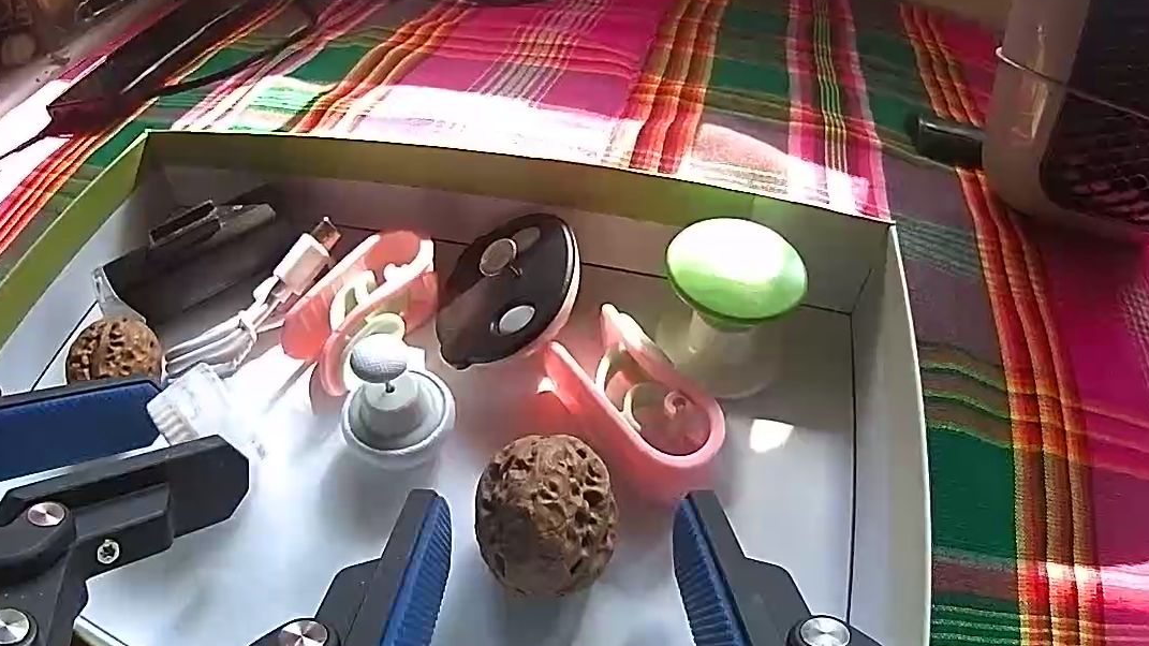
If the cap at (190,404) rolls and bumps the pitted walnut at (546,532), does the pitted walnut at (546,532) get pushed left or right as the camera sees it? right
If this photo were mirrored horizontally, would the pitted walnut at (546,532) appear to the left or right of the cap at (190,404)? left
